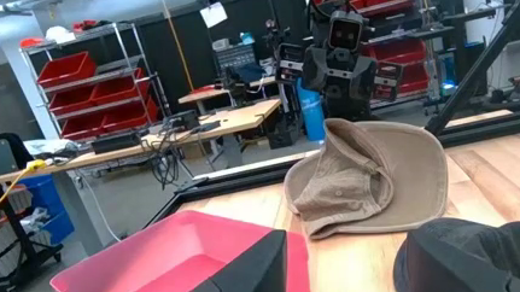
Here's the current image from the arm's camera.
Operator: How much is the width of the tan hat? [cm] Roughly is fine. Leave out the unit.
Robot: 15
Operator: Measure longest side of the tan hat. [cm] Roughly is fine. Leave out the unit.
Robot: 23
Operator: At what distance from the camera does the tan hat appear? [cm] Roughly is fine. Leave out the unit.
Robot: 54
Operator: Give me the depth of the stitched brim at x=413, y=149. [cm] Roughly is fine. Leave out the unit.
Robot: 53
Operator: How far away from the viewer does the pink bin sit? [cm] Roughly is fine. Leave out the unit.
Robot: 50
